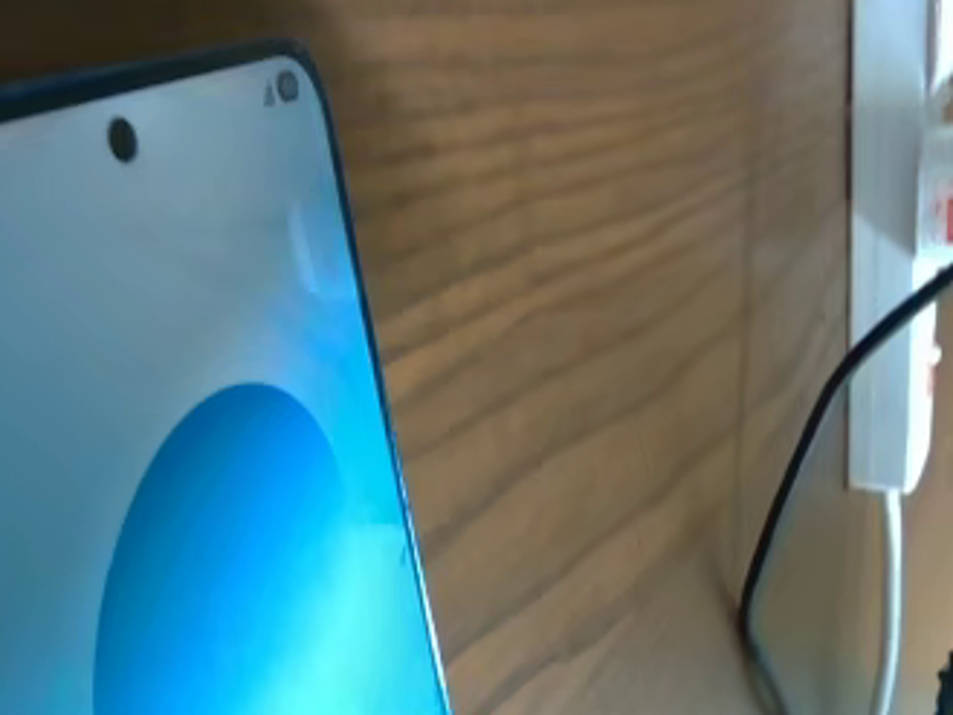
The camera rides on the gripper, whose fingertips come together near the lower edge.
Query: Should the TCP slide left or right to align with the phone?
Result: In this image, the phone sits on the gripper's left.
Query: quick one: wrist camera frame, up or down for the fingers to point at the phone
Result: As shown by the wrist cam, the gripper reaches the phone in aim by moving up.
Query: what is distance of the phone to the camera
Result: The z-distance from the camera to the phone is 3.0 in.
